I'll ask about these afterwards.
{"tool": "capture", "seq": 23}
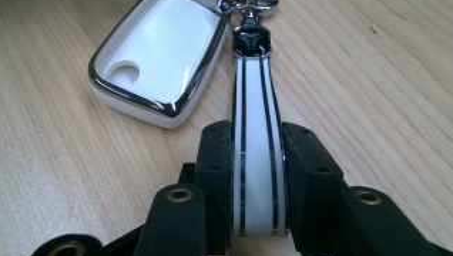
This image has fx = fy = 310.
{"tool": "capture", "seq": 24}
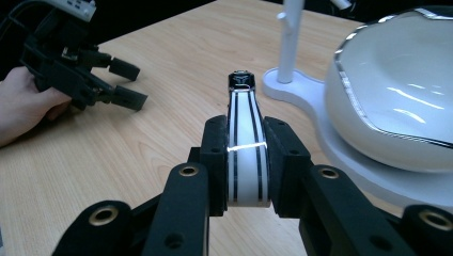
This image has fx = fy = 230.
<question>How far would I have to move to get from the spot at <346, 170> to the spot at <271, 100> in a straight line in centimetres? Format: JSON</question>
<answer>{"estimate_cm": 12.8}</answer>
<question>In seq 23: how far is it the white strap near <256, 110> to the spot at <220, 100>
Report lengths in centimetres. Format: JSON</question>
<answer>{"estimate_cm": 3.2}</answer>
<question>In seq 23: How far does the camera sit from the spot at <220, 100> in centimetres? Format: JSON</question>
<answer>{"estimate_cm": 12.5}</answer>
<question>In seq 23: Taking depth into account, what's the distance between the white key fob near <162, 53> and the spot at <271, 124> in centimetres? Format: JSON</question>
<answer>{"estimate_cm": 5.5}</answer>
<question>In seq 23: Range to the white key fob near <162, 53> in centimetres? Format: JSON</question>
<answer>{"estimate_cm": 12.0}</answer>
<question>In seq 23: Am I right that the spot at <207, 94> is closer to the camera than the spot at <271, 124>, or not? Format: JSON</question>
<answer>{"estimate": false}</answer>
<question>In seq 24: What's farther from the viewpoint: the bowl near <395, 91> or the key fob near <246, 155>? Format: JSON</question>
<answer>{"estimate": "bowl"}</answer>
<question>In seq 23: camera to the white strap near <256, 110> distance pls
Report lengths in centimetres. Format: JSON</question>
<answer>{"estimate_cm": 9.5}</answer>
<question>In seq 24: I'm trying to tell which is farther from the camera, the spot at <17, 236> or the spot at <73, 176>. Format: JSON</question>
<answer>{"estimate": "spot at <73, 176>"}</answer>
